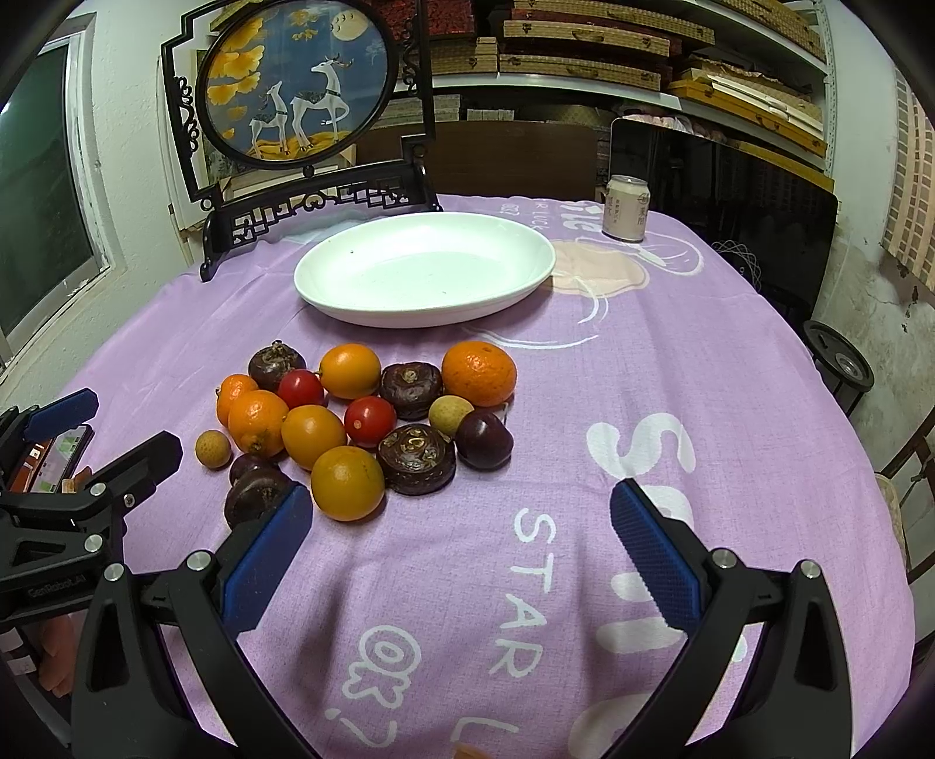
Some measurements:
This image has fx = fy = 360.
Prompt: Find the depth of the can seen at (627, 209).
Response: 41.9 centimeters

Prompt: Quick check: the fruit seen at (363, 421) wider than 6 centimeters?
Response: no

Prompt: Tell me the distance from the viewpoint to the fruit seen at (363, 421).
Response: 18.8 centimeters

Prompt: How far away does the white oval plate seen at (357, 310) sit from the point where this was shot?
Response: 24.7 centimeters

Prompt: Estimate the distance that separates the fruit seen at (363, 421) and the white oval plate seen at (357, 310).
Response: 9.6 centimeters

